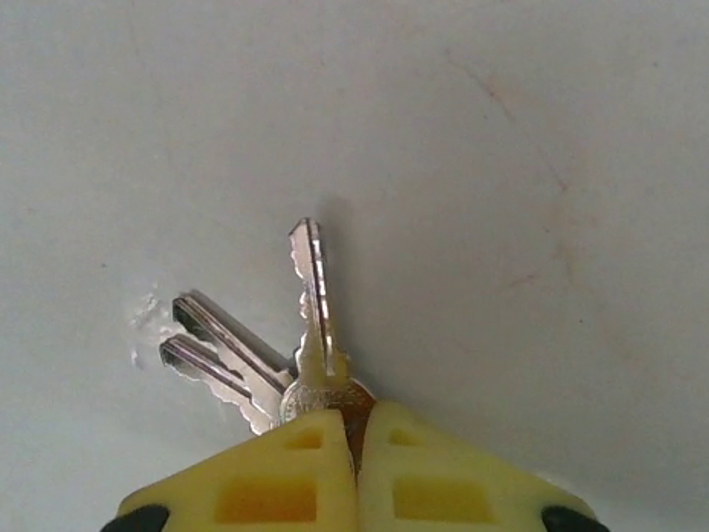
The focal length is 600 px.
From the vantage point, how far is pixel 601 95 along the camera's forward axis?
0.081 m

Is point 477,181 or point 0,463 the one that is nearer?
point 477,181

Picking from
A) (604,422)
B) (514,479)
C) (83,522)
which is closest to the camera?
(514,479)

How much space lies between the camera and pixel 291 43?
8.7 cm

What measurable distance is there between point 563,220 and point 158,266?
0.065 metres

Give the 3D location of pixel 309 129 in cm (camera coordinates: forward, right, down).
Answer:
(8.9, -0.7, -2.1)

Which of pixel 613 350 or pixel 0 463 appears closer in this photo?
pixel 613 350

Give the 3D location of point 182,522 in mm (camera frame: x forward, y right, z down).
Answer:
(63, -18, 26)

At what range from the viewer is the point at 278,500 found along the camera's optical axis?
75 mm

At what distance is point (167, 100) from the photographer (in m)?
0.092

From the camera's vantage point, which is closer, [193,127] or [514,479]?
[514,479]

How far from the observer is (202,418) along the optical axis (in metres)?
0.106

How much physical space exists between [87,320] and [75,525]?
0.139ft

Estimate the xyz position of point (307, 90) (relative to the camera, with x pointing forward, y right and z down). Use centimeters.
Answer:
(8.8, -0.7, -2.6)

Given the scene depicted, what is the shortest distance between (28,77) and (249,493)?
0.246 ft

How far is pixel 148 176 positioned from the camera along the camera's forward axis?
0.096m

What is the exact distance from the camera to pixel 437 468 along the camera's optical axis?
74 mm

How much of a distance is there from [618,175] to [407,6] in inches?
1.49

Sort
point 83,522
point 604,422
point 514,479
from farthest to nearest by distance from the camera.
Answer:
point 83,522 → point 604,422 → point 514,479

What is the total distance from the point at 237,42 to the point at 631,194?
61 mm

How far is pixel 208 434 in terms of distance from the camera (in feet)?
0.348

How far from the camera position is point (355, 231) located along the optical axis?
9.2cm

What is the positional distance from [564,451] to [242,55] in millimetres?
78
